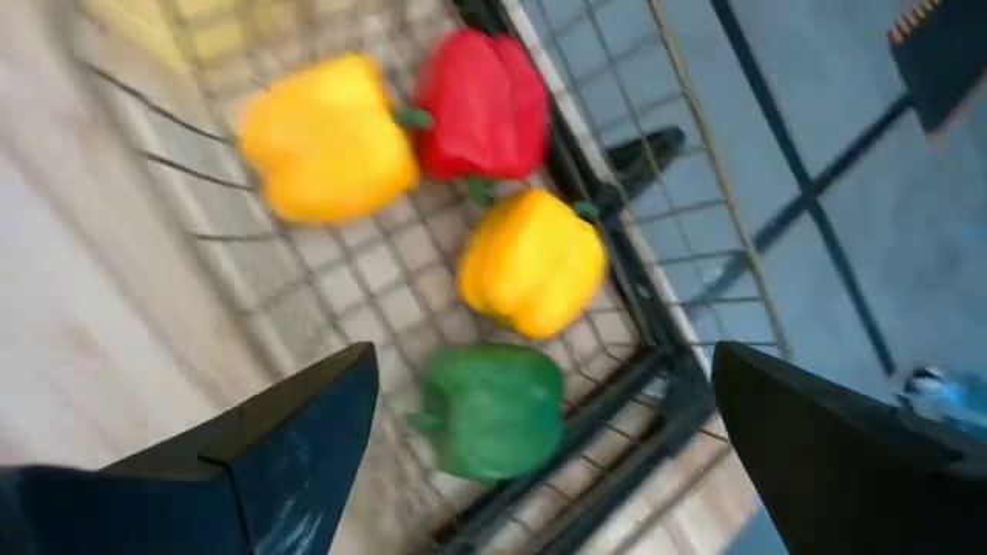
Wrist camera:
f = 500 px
The red pepper at (486,105) is the target; the vertical direction the green pepper at (494,409) needs to travel in the image is up.
The correct sideways move for the gripper to line up with the green pepper at (494,409) is to the left.
Horizontal side of the red pepper at (486,105) where the fingertips appear: right
